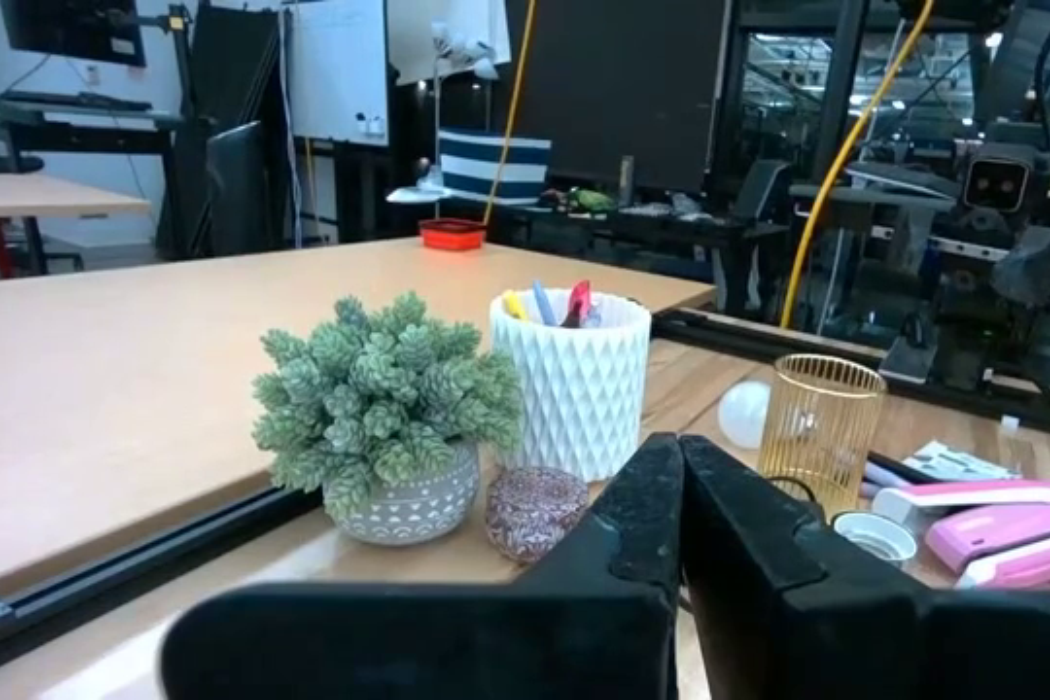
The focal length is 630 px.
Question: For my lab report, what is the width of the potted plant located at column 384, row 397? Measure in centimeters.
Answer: Roughly 15 centimeters.

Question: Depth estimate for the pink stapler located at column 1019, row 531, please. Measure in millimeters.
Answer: About 398 millimeters from the camera.

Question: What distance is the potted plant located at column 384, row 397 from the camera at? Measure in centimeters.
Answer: Around 34 centimeters.

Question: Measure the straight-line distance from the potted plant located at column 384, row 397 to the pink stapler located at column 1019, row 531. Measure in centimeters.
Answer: Around 40 centimeters.

